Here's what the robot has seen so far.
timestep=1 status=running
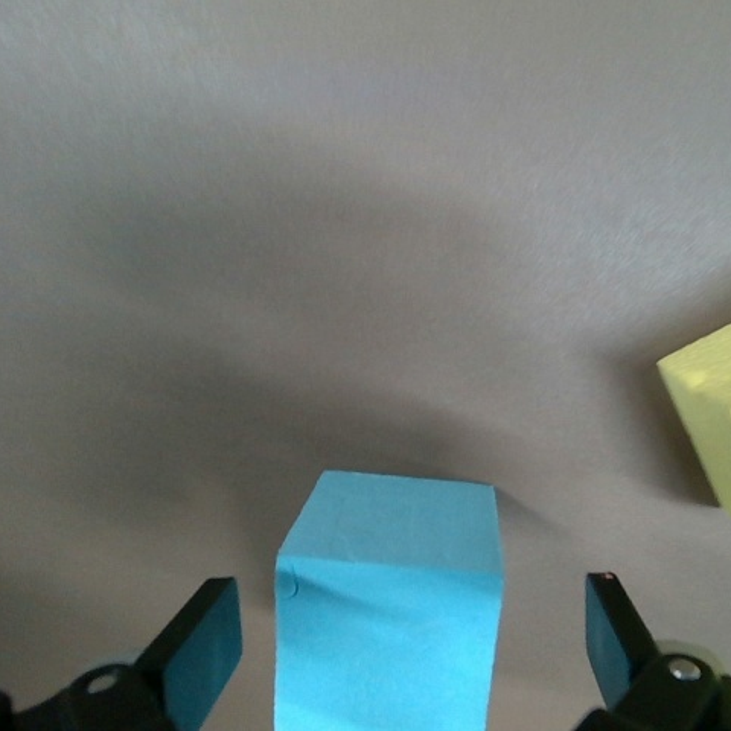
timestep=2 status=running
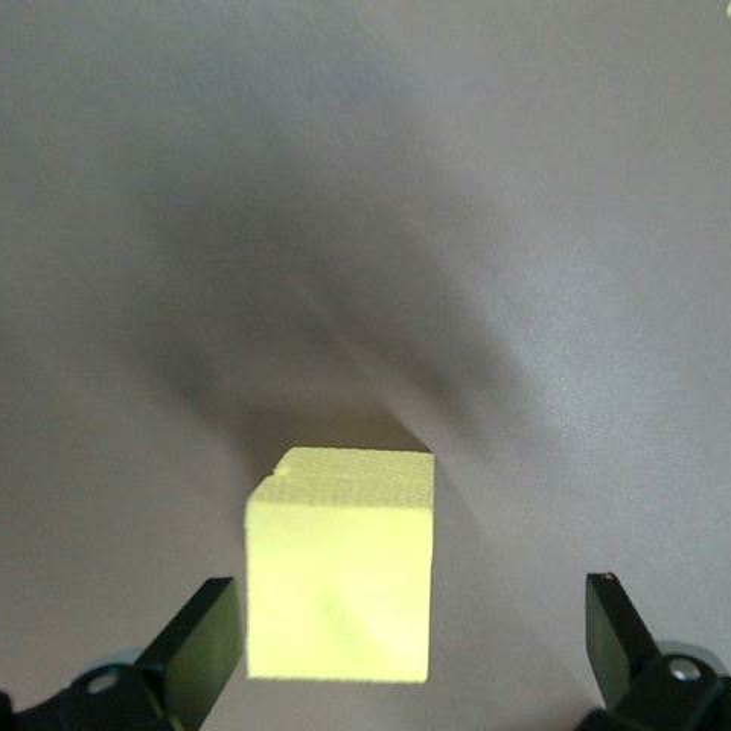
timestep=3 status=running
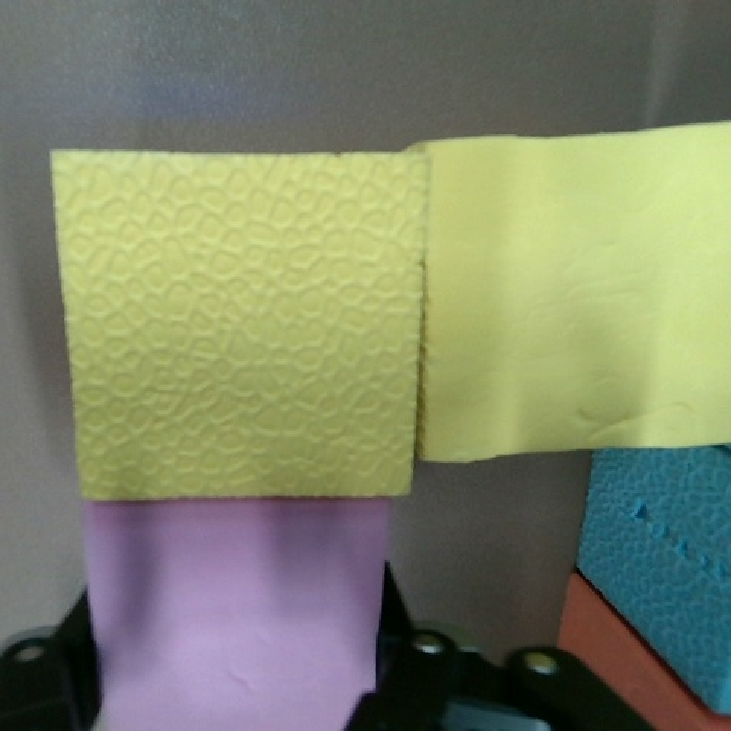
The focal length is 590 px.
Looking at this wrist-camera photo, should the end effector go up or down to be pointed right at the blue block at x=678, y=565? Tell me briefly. The answer is up.
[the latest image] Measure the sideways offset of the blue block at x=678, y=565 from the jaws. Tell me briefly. Something like 10.4 cm to the right.
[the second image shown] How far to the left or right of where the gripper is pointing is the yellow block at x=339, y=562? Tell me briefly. Should be 2.5 cm to the left.
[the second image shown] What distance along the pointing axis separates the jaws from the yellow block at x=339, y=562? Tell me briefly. Estimated 1.9 cm.
